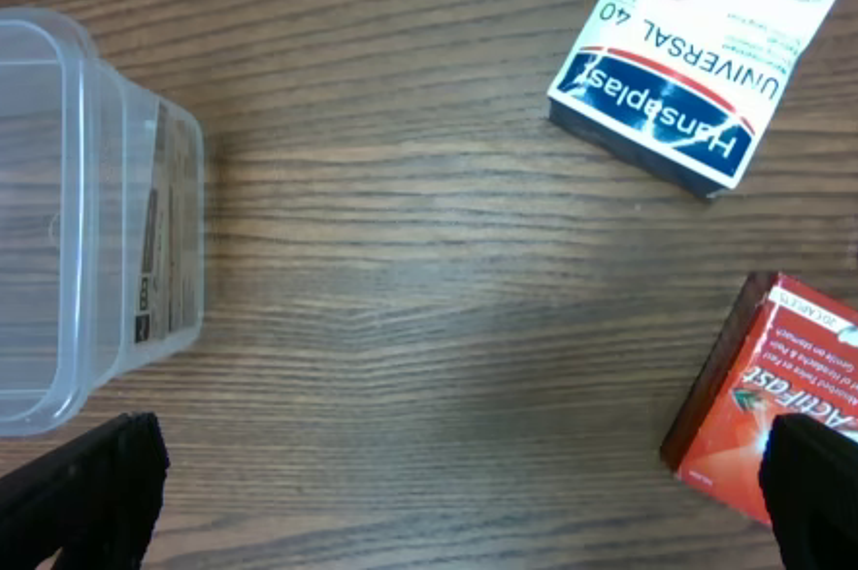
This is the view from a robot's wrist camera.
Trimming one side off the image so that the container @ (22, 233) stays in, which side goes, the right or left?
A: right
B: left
A

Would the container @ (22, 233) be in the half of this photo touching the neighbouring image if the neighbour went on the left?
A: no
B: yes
B

